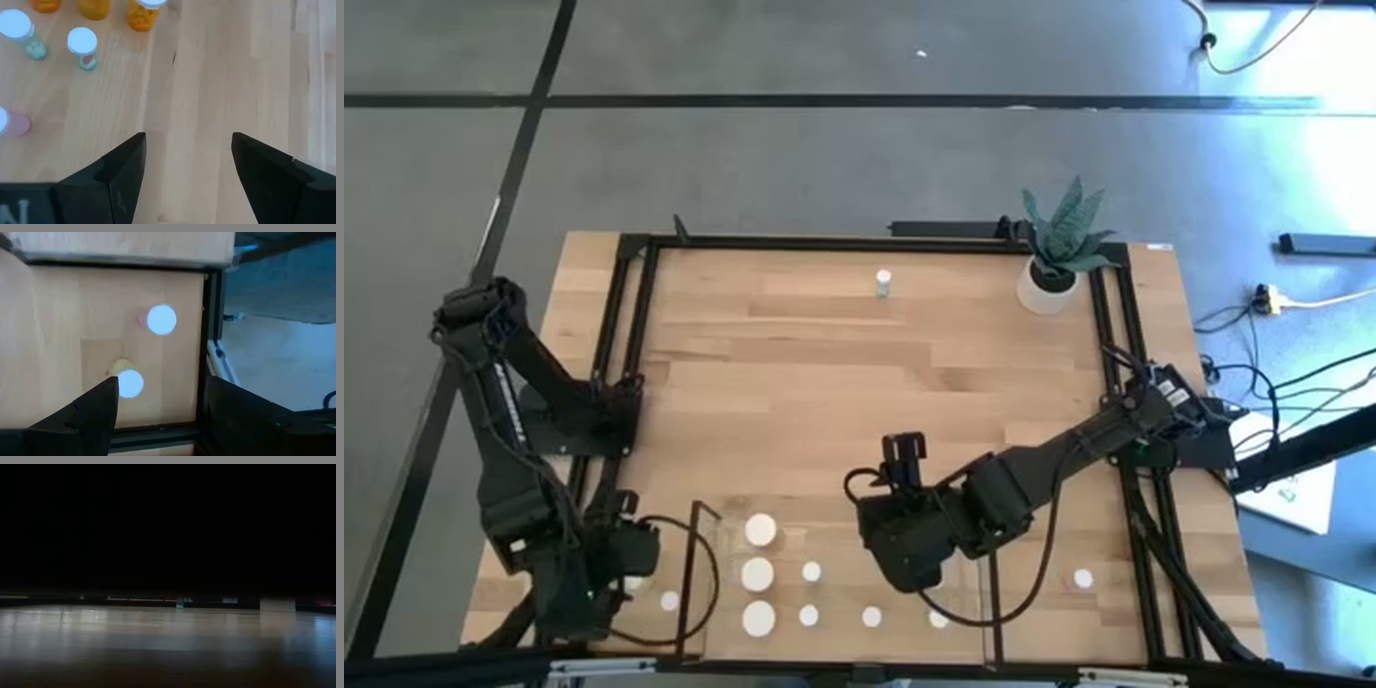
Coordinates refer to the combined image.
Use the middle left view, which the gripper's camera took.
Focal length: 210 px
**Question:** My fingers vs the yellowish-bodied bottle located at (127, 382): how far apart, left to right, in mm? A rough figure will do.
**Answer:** left 24 millimeters

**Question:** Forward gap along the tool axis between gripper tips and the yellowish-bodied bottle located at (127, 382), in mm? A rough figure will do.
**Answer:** 69 millimeters

